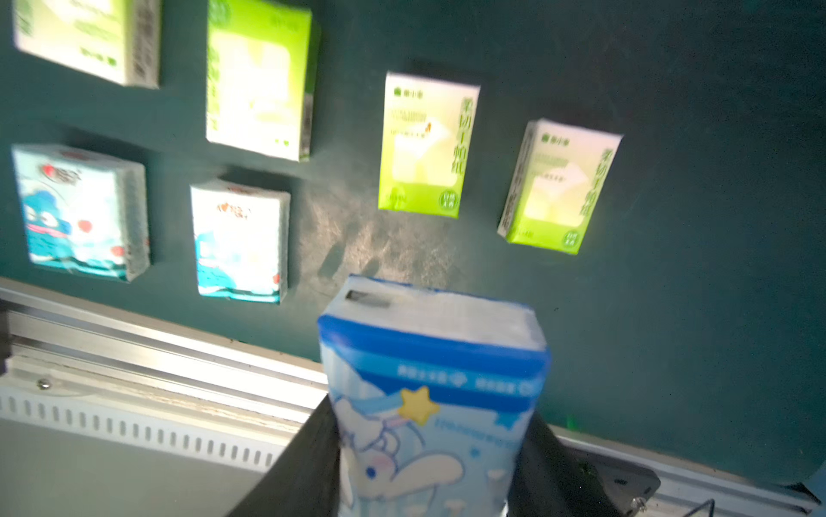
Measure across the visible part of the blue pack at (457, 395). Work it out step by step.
Physical size ≈ 5.4 cm
Edge pixels: (328, 395), (539, 395)
Size in the image = 539 - 328 = 211 px
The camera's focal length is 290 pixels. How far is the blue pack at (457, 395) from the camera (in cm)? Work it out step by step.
Depth = focal length × physical size / size in the image = 290 × 5.4 / 211 = 7.4 cm
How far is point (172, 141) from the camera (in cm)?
19.1
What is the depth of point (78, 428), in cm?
25.7
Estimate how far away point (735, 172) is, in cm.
21.4
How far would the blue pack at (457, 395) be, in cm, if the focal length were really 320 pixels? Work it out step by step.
Depth = focal length × physical size / size in the image = 320 × 5.4 / 211 = 8.2 cm
